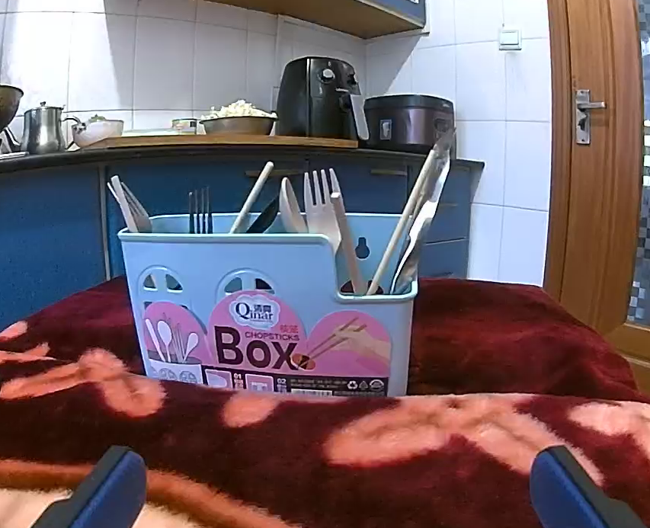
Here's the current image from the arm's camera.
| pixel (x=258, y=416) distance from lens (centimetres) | 25 |
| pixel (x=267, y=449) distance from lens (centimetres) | 22 |
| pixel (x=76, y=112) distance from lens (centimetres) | 109 |
